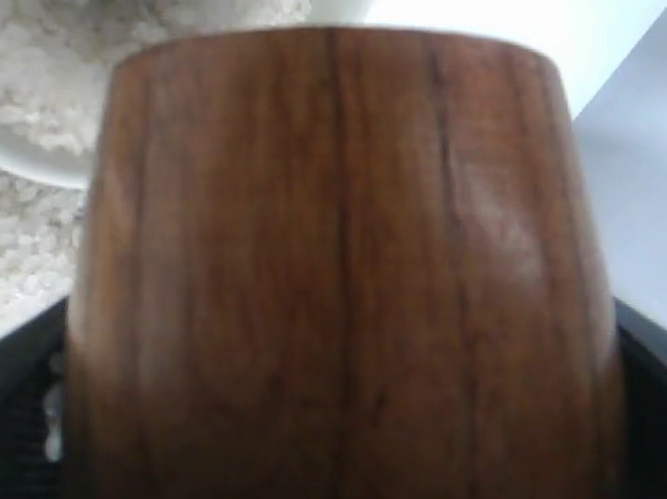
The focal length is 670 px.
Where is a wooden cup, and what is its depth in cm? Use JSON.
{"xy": [332, 280], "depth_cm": 7.0}
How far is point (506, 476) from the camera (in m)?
0.071
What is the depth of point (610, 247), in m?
0.591
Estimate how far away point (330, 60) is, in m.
0.075
